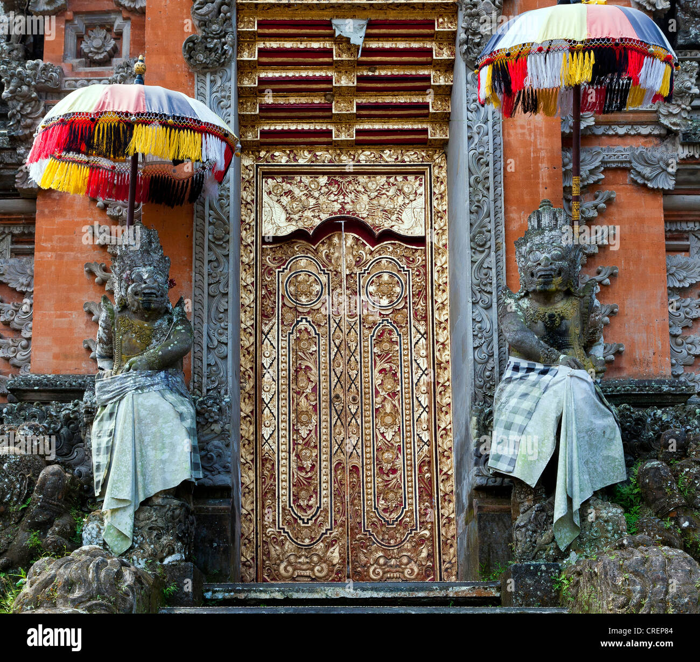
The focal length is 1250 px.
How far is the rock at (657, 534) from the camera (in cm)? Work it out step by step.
Edges: (637, 521), (683, 542)
True size: about 39.9 cm
Size in pixels = sqrt((683 - 637)^2 + (542 - 521)^2) = 51 px
Depth = focal length * true size / size in pixels = 1250 * 39.9 / 51 = 977.9 cm
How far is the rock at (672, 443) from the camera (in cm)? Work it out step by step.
Edges: (673, 428), (673, 461)
True size: about 28.0 cm
Size in pixels = 461 - 428 = 33 px
Depth = focal length * true size / size in pixels = 1250 * 28.0 / 33 = 1060.6 cm
